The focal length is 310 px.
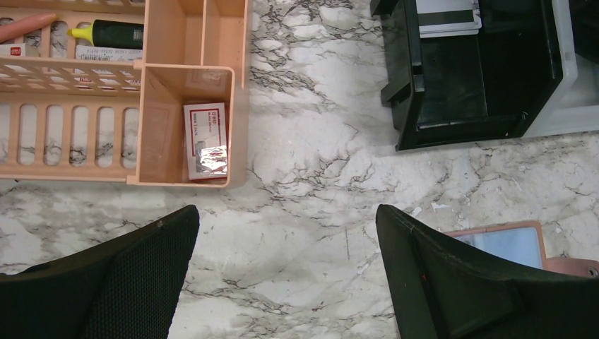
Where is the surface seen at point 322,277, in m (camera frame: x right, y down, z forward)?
(0.020, 0.102, 0.300)

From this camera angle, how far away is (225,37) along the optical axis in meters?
0.288

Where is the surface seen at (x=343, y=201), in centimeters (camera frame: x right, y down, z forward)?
(4.1, 2.8, 30.3)

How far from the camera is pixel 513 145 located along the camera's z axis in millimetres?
314

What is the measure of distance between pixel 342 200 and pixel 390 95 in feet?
0.356

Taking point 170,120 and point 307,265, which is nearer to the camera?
point 170,120

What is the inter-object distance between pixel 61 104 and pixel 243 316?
26.7 centimetres

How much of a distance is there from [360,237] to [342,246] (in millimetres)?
20

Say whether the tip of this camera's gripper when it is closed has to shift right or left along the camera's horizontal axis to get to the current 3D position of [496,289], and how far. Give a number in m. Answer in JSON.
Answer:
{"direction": "right", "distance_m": 0.046}

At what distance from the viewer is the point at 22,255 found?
286 millimetres

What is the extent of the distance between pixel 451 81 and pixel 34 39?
41.0 cm

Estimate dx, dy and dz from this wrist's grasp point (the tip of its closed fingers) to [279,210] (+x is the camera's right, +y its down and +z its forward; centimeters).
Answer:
(-1.5, 1.8, 15.0)

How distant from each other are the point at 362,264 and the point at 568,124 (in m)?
0.232

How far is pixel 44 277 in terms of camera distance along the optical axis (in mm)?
62

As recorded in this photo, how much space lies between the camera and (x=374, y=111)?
307 millimetres

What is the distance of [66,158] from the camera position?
0.940ft

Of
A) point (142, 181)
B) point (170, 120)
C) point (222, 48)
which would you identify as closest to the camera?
point (142, 181)

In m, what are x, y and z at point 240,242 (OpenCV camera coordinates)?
(-0.060, 0.067, 0.297)

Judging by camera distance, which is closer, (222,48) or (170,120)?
(170,120)

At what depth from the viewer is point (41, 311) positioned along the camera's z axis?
5.8cm

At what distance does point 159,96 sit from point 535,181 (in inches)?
14.48

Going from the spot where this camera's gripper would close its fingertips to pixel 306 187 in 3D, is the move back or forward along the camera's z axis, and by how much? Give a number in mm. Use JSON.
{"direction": "forward", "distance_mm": 153}

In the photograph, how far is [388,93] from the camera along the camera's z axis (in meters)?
0.286

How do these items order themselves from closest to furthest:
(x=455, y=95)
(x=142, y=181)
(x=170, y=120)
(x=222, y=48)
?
1. (x=142, y=181)
2. (x=170, y=120)
3. (x=222, y=48)
4. (x=455, y=95)

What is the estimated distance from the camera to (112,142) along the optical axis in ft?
0.956

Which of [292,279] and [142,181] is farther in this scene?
[292,279]

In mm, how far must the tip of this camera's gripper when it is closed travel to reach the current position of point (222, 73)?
124
